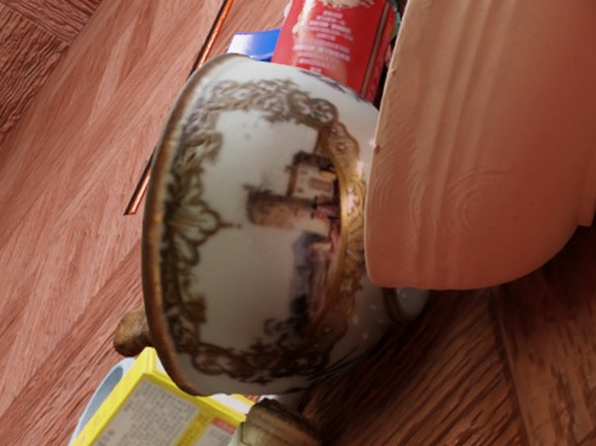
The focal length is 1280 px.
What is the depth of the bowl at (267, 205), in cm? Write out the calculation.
Opposite edges: (269, 61), (269, 395)
Actual size ≈ 15.0 cm
Size in the image = 395 - 61 = 334 px
Depth = focal length × actual size / size in the image = 1280 × 15.0 / 334 = 57.5 cm
